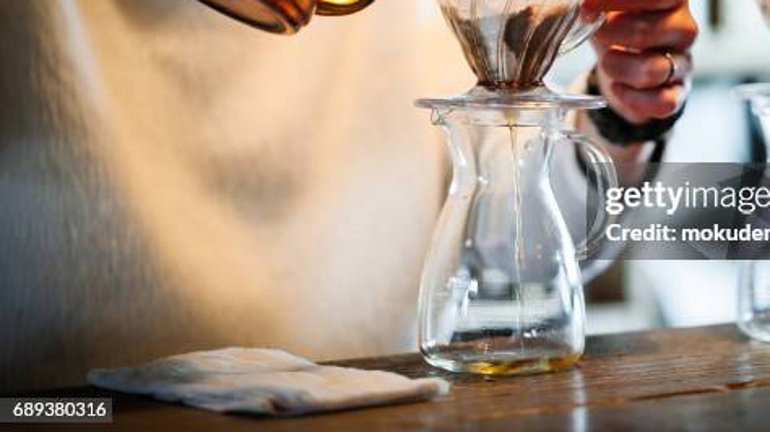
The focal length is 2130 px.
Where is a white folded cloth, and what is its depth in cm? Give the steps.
Position in the image: (262, 384)
Opposite edges: (86, 377), (447, 390)
Size in the image = √((447 - 86)² + (390 - 377)²) = 361 px
True size ≈ 21.8 cm
Depth = focal length · true size / size in the image = 2130 · 21.8 / 361 = 128.6 cm
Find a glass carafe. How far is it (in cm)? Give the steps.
Position in the image: (507, 241)
Opposite edges: (497, 374), (520, 101)
Size in the image = √((520 - 497)² + (374 - 101)²) = 274 px
True size ≈ 17.4 cm
Depth = focal length · true size / size in the image = 2130 · 17.4 / 274 = 135.3 cm
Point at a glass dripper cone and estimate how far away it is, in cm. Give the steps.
Position in the image: (514, 10)
Opposite edges: (439, 5), (596, 23)
Size in the image = √((596 - 439)² + (23 - 5)²) = 158 px
True size ≈ 10.0 cm
Depth = focal length · true size / size in the image = 2130 · 10.0 / 158 = 134.8 cm
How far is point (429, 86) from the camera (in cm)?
193.0
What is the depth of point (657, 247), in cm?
156.0
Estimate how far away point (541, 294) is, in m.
1.341
